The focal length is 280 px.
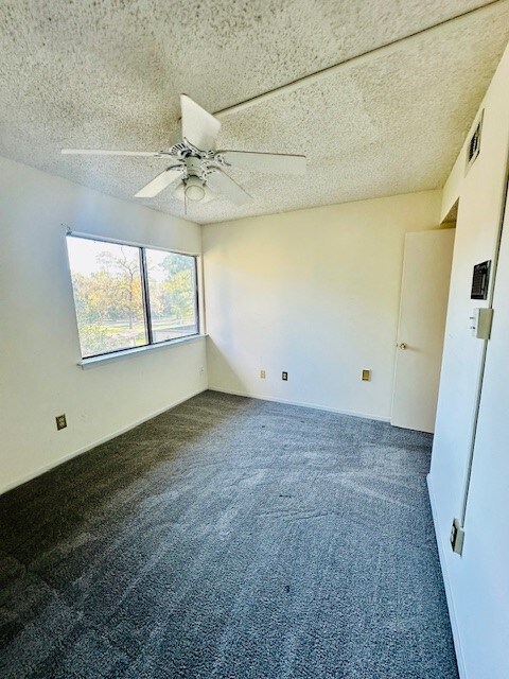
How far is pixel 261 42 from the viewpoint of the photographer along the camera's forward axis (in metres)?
1.06

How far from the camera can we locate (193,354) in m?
3.88

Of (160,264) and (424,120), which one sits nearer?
(424,120)

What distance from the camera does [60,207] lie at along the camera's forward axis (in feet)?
7.50

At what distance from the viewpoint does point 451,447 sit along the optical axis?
1.49 m

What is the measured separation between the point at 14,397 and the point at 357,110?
9.53ft

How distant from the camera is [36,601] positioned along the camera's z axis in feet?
4.26

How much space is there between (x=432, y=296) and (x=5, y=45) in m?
3.14

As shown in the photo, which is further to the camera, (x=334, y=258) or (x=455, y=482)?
(x=334, y=258)

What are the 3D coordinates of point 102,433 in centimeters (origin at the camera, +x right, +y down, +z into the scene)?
(-149, 92, 273)

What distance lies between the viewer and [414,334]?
2754 millimetres

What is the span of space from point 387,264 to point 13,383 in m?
3.44

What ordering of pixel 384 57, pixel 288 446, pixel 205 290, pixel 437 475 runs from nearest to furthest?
pixel 384 57, pixel 437 475, pixel 288 446, pixel 205 290

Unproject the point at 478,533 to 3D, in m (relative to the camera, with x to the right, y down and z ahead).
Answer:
(0.80, 0.69, 1.00)

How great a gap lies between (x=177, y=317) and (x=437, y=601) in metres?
3.39

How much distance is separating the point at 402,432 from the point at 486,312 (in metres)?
2.16

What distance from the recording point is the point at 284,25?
1.00m

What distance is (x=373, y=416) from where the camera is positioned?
312 cm

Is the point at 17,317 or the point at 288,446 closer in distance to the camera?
the point at 17,317

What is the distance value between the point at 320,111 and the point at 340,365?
241 centimetres

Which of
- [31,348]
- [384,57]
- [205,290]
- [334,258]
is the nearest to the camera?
[384,57]

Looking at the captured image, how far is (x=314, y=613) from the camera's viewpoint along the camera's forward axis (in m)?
1.24

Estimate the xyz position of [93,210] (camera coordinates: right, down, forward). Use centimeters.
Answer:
(-146, -117, 252)
